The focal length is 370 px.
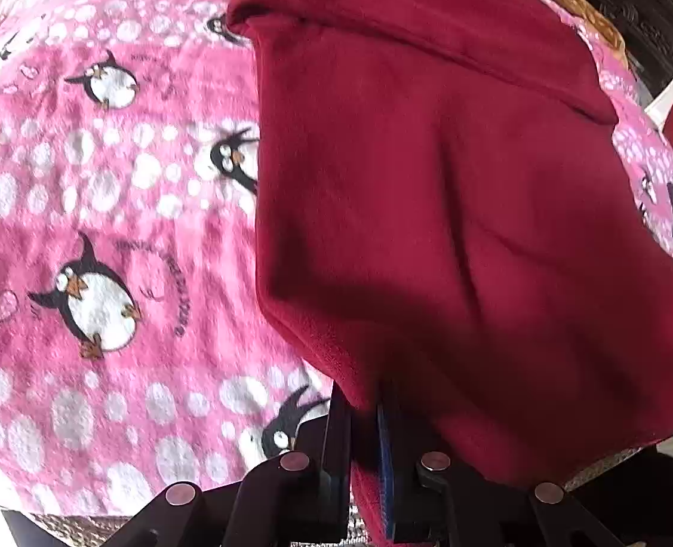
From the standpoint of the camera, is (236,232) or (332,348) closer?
(332,348)

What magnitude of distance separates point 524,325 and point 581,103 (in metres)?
0.283

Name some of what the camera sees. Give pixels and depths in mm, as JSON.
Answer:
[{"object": "pink penguin blanket", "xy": [67, 223], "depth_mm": 143}, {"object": "dark red fleece garment", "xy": [442, 199], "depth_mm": 196}]

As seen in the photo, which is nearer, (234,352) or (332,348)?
(332,348)

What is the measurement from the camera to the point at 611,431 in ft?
0.536

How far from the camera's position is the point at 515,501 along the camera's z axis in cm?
6.2

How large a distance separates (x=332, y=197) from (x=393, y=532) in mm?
153

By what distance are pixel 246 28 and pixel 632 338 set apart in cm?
35.6

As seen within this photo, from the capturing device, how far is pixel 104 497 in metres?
0.105

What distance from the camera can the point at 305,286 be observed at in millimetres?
159

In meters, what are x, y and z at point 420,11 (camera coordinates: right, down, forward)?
(0.070, -0.241, 0.267)

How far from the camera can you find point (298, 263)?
0.537 feet

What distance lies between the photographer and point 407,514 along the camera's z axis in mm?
63

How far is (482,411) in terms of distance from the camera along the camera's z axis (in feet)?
0.493

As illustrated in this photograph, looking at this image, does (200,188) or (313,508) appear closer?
(313,508)

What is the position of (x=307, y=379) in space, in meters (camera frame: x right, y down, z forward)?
(-0.013, 0.045, 0.153)

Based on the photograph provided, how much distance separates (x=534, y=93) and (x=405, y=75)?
0.139m

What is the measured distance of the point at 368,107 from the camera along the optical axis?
0.213m
